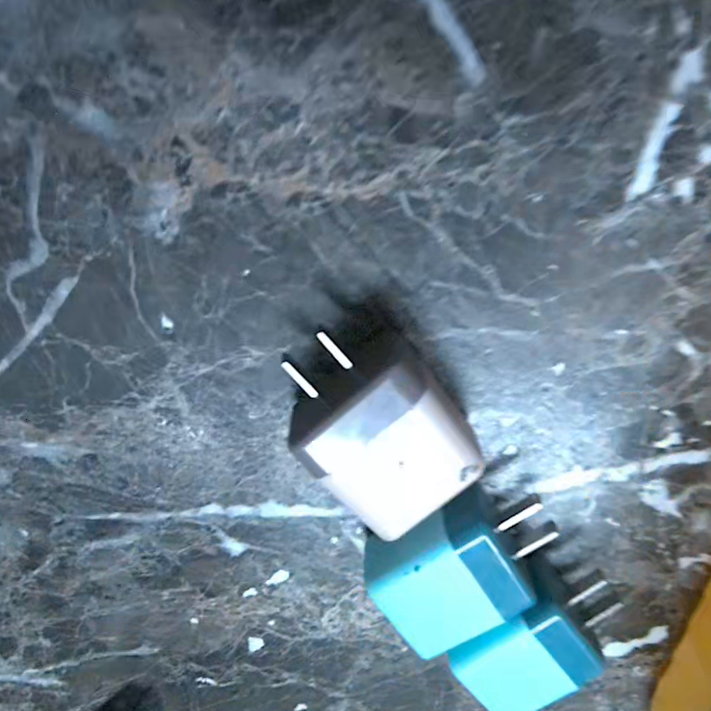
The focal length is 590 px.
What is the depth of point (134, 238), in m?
0.161
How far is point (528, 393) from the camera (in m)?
0.193
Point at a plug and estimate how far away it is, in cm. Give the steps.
Pixel: (377, 429)
Opposite edges: (311, 473), (434, 378)
Apparent span = √((434 - 311)² + (473 - 378)²) = 155 px
Physical span ≈ 4.2 cm
Distance = focal length × physical span / apparent span = 590 × 4.2 / 155 = 16.0 cm
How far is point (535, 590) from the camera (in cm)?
20.2
